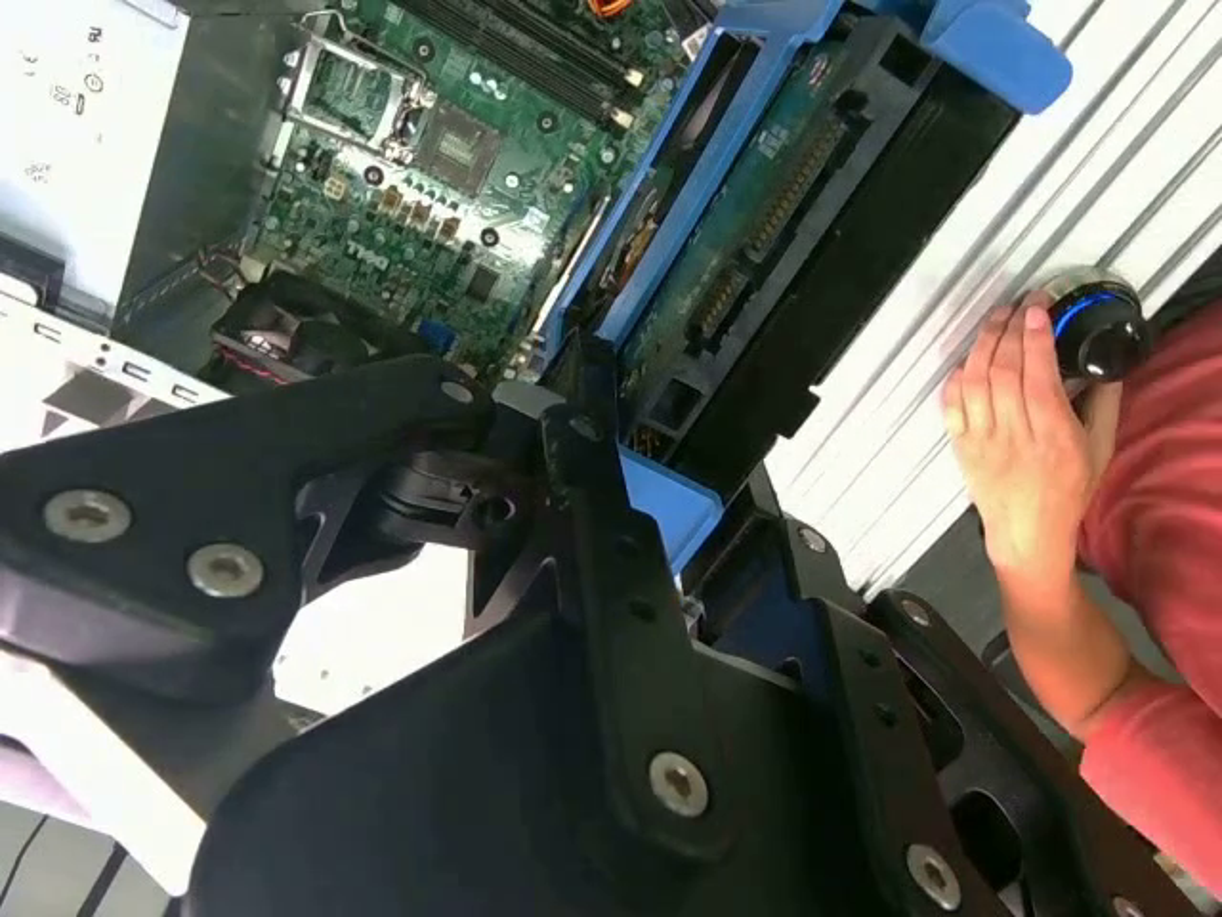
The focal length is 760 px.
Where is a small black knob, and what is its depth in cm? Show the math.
Location: (1100, 333)
Edges: (1089, 267), (1111, 380)
Span in pixels = √((1111 - 1089)² + (380 - 267)²) = 115 px
Physical span ≈ 7.6 cm
Depth = focal length × physical span / span in pixels = 760 × 7.6 / 115 = 50.2 cm
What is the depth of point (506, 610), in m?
0.104
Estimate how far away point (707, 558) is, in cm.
13.8
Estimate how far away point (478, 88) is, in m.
0.422
